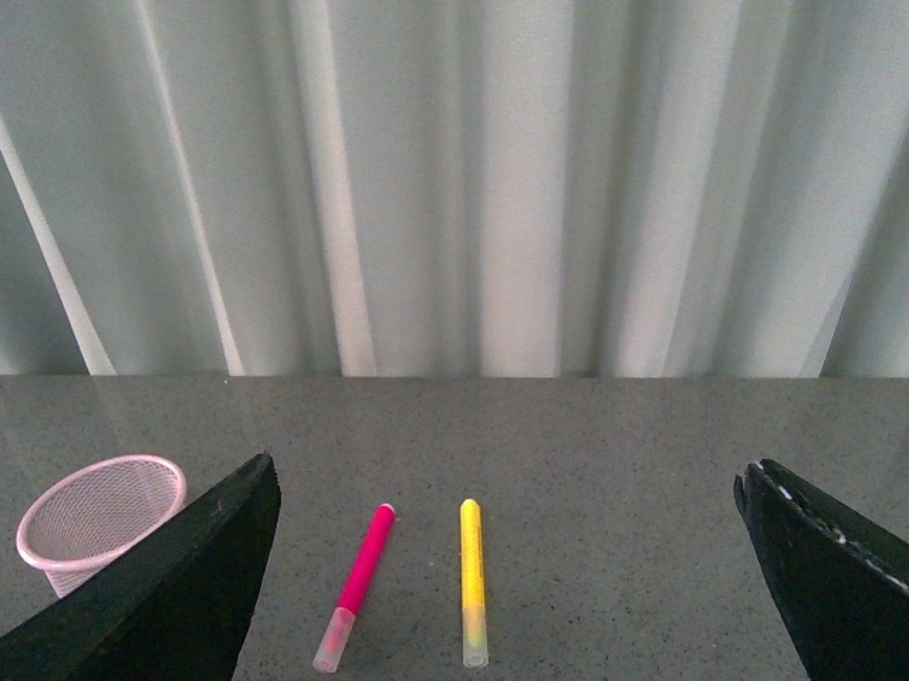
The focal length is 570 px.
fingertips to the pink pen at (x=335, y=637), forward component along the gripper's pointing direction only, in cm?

14.1 cm.

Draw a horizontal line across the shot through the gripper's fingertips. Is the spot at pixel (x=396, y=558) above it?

No.

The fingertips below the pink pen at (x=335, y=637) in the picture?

No.

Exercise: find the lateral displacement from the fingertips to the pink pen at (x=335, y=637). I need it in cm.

8.4 cm left.

